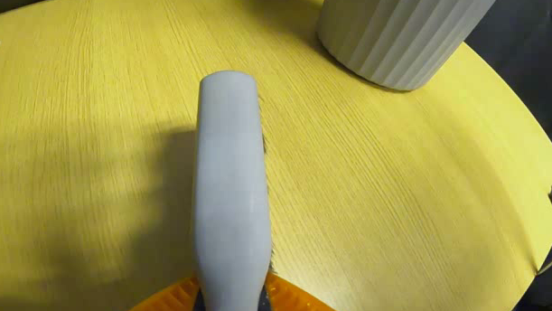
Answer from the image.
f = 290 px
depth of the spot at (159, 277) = 165mm
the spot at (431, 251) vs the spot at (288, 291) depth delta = 97mm
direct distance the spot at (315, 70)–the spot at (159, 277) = 285mm
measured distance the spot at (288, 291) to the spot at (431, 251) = 170mm
